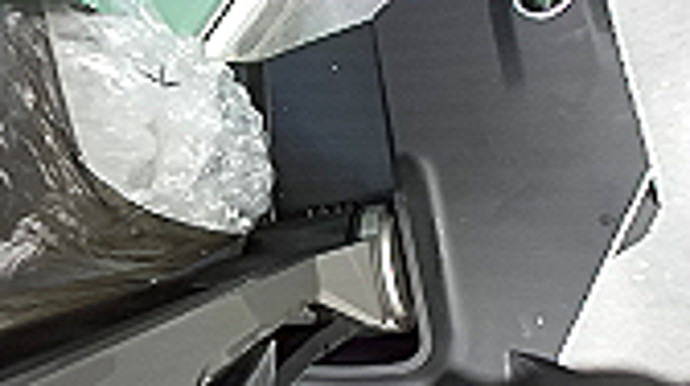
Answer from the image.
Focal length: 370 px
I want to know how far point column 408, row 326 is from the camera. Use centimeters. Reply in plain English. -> In camera coordinates, point column 408, row 326 has a depth of 35.0 centimeters.
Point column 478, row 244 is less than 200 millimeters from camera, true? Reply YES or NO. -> NO.
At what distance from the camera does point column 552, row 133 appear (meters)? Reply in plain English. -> Relative to the camera, point column 552, row 133 sits at a depth of 0.358 meters.
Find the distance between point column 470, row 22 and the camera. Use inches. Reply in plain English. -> From where the picture was taken, point column 470, row 22 is about 15.4 inches away.
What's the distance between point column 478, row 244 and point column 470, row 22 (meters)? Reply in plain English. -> The distance of point column 478, row 244 from point column 470, row 22 is about 0.234 meters.
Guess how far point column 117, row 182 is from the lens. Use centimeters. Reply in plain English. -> Point column 117, row 182 appears at a camera distance of 23.6 centimeters.
